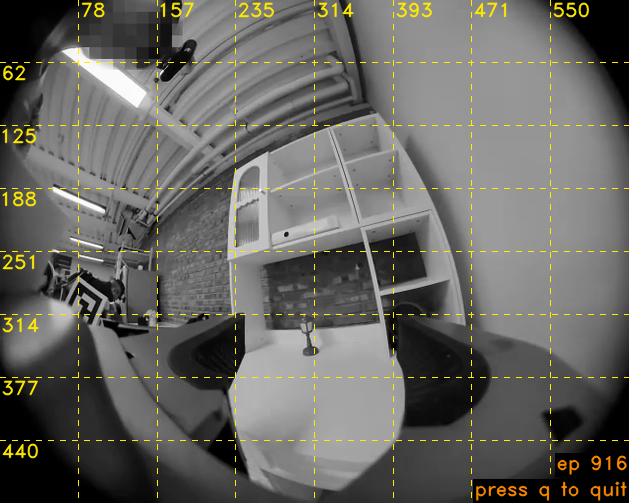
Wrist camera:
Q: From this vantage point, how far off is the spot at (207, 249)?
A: 1426 mm
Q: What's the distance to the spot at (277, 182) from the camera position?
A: 920 mm
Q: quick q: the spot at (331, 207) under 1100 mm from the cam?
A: yes
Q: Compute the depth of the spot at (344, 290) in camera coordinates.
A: 854 mm
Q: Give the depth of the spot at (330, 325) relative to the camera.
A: 828 mm
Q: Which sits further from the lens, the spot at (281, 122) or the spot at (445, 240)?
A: the spot at (281, 122)
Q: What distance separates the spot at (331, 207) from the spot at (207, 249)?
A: 1408 mm
